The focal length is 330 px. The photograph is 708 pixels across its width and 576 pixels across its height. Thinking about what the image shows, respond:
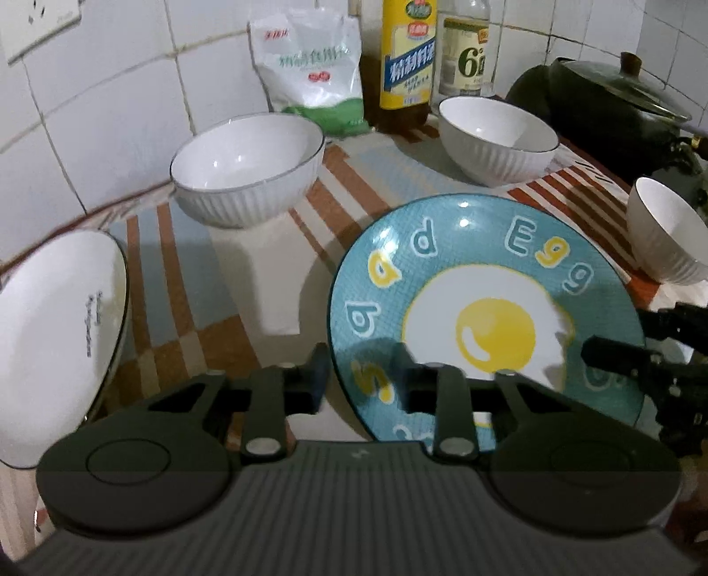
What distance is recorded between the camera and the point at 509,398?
0.076 m

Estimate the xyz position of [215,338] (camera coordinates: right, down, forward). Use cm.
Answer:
(-8.7, 4.1, 18.9)

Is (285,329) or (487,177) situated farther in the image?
(487,177)

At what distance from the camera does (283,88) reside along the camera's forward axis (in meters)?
0.287

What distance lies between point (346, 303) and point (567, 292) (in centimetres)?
15.5

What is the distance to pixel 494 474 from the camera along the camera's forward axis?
49mm

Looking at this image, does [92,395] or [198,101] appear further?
[198,101]

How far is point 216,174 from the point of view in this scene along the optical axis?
0.837 ft

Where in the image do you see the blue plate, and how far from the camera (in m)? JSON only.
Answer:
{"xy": [487, 310], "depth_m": 0.194}

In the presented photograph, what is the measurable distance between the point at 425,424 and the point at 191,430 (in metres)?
0.117

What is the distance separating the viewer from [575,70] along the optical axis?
1.114 feet

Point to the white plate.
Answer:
(58,337)

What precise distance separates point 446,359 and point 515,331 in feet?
0.164

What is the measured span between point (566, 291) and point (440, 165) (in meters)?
0.174

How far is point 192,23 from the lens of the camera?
212 mm

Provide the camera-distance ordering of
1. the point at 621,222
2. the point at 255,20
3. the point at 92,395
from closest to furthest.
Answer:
the point at 92,395 < the point at 255,20 < the point at 621,222

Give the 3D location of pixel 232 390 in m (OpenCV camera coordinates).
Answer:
(-0.037, 0.035, 0.089)

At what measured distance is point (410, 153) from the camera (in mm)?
320

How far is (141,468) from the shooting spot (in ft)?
0.149
